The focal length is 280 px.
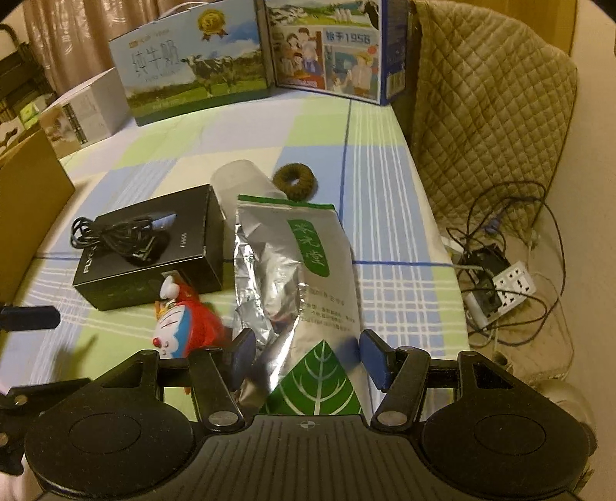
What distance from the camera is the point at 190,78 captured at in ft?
1.29

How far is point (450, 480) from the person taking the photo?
36mm

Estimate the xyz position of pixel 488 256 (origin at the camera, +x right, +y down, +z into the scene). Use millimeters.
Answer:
(413, -24, 566)

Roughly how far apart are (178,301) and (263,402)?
3.60 inches

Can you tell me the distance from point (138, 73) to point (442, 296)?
576mm

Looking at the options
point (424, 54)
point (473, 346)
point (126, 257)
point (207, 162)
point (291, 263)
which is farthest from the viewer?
point (473, 346)

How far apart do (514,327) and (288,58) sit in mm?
688

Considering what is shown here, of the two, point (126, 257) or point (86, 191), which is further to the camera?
point (86, 191)

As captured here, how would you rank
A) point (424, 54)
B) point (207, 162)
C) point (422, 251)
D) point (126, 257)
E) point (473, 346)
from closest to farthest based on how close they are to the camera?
1. point (126, 257)
2. point (422, 251)
3. point (207, 162)
4. point (424, 54)
5. point (473, 346)

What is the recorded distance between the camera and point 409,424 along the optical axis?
0.178 ft

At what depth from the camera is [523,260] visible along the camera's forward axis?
59.6 cm

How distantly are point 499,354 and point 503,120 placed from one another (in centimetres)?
46.6

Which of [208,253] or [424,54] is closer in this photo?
[208,253]

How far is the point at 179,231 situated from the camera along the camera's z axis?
0.642ft

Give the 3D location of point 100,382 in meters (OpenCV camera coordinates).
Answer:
(-0.058, 0.032, 0.061)

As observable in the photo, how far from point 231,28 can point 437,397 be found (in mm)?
530

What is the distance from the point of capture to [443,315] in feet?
0.62

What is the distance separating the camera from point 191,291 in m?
0.18

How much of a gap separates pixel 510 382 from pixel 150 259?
21.2cm

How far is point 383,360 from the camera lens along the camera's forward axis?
0.10 m

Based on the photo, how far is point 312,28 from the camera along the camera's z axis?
33.8 centimetres

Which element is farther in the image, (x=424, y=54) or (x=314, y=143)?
(x=424, y=54)

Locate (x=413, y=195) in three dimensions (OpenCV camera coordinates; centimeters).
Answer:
(10.3, -7.0, 26.3)
